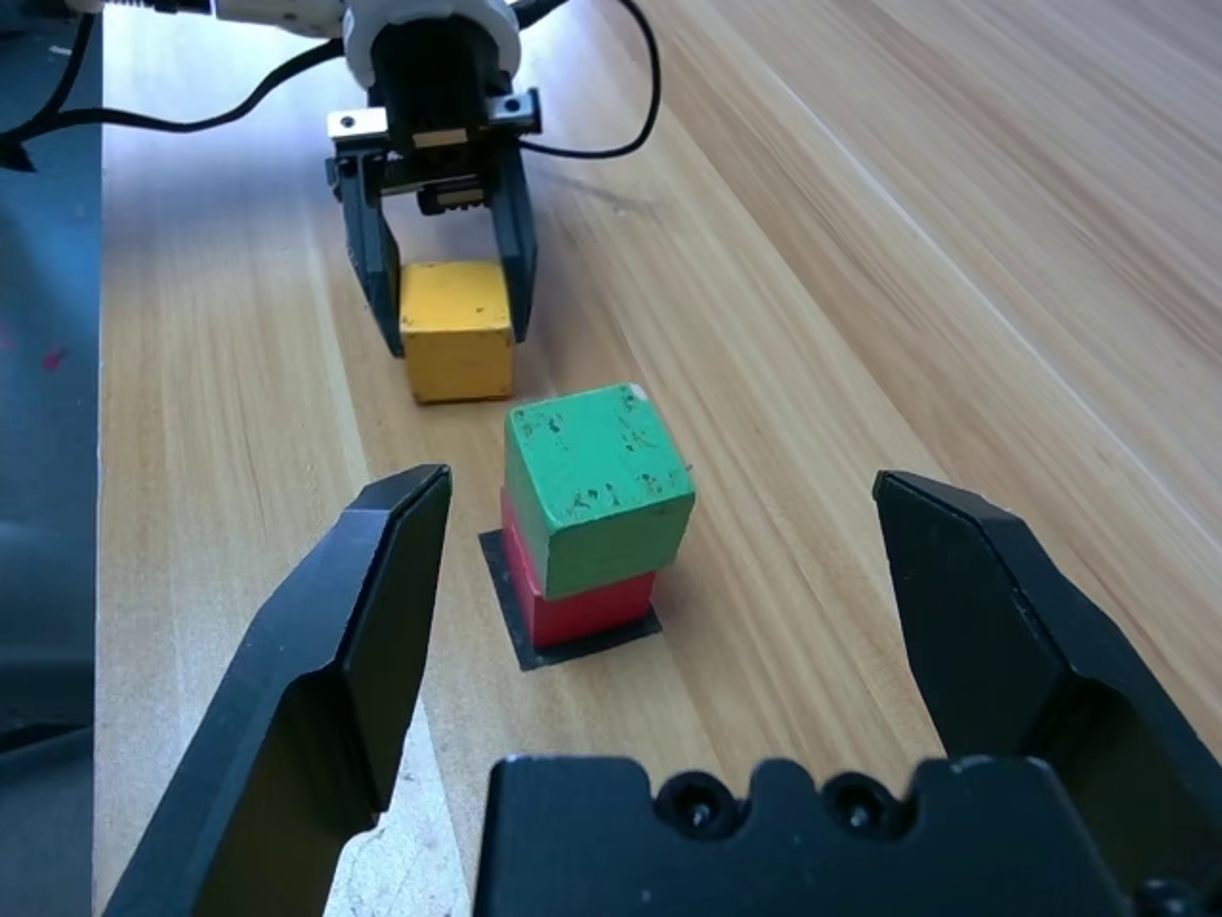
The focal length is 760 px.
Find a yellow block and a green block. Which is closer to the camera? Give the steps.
Yellow block: at (455, 325), depth ≈ 27.7 cm
Green block: at (600, 488), depth ≈ 19.5 cm
Depths: 19.5 < 27.7
Closer: green block
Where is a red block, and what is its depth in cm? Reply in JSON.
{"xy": [600, 610], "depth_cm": 24.0}
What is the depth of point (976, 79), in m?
0.504
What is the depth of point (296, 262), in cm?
33.8
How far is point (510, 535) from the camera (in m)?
0.242
